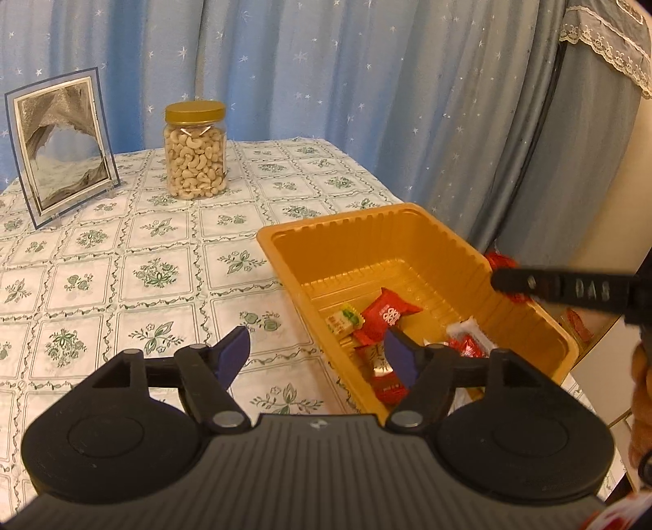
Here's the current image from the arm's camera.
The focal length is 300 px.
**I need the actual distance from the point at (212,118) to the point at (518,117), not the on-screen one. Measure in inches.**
45.5 inches.

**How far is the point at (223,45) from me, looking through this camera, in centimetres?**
53.8 centimetres.

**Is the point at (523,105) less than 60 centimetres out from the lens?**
No.

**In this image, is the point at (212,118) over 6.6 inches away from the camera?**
Yes.

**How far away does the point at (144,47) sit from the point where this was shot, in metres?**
0.453 metres.

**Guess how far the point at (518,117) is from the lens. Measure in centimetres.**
93.3 centimetres.

